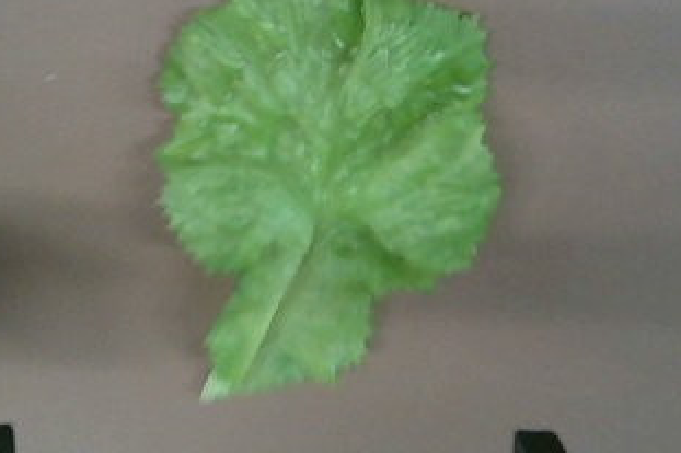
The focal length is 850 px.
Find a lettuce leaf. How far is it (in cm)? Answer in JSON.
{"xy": [325, 158], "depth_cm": 28.4}
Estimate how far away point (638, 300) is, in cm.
32.4
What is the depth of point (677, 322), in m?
0.327
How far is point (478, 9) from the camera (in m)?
0.289
